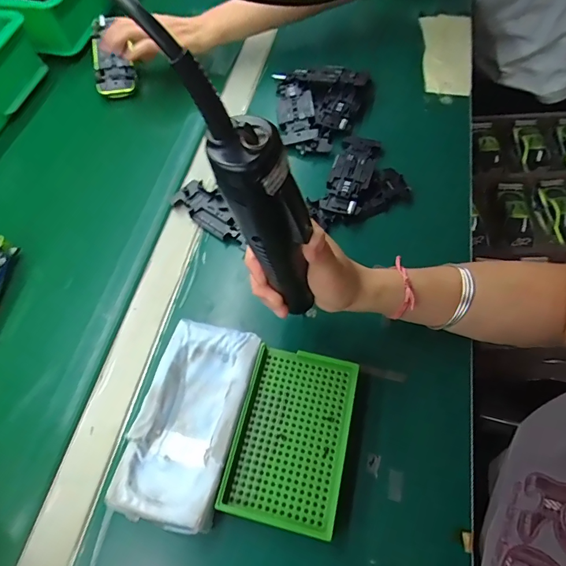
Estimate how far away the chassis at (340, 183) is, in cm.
48.4
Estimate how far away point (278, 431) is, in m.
0.331
